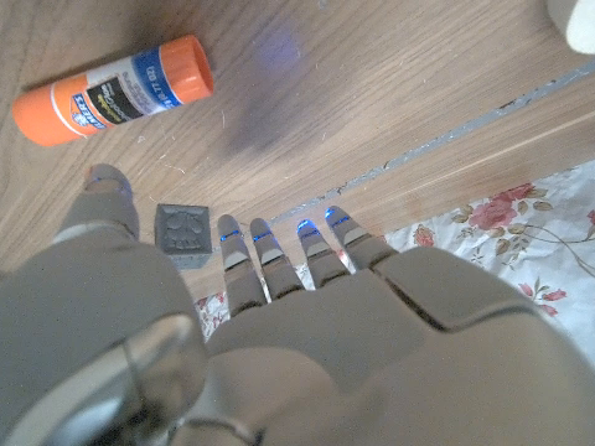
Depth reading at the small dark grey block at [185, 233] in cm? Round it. around 29 cm
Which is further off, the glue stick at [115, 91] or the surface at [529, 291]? the surface at [529, 291]
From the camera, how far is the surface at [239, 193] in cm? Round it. around 30 cm
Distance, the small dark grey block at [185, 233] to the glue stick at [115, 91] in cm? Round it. around 17 cm
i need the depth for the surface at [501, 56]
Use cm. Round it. around 20 cm
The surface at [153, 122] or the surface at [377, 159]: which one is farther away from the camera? the surface at [377, 159]
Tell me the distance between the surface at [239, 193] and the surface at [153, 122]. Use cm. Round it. around 12 cm
